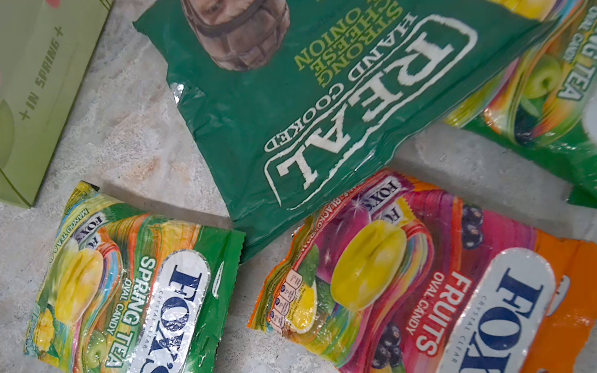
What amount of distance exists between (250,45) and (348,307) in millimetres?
199

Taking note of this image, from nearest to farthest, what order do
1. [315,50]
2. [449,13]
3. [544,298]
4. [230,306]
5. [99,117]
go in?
[544,298] → [449,13] → [230,306] → [315,50] → [99,117]

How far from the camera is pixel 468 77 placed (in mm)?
158

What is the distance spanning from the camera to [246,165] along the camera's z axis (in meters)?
0.23

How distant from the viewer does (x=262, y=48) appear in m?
0.25

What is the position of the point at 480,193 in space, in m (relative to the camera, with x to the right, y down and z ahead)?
(0.119, 0.006, 0.199)

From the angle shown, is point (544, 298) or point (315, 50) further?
point (315, 50)

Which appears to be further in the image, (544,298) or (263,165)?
(263,165)

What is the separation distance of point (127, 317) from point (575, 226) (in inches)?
11.47

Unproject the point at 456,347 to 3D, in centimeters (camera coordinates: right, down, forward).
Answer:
(8.4, 8.0, 14.9)

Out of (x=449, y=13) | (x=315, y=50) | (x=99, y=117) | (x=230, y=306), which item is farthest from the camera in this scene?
(x=99, y=117)

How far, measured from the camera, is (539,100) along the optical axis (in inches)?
7.02

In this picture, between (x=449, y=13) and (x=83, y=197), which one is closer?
(x=449, y=13)

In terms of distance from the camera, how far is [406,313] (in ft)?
0.52

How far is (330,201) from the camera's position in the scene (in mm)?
182

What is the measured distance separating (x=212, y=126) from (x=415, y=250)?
0.17 meters

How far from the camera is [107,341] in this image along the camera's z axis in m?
0.19

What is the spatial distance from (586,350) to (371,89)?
0.19 metres

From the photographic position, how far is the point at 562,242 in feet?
0.53

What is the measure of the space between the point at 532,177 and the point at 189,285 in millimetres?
232

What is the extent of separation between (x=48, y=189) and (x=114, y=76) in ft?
0.38

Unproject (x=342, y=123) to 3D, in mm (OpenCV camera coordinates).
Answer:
(27, -35, 194)

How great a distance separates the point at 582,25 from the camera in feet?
0.61
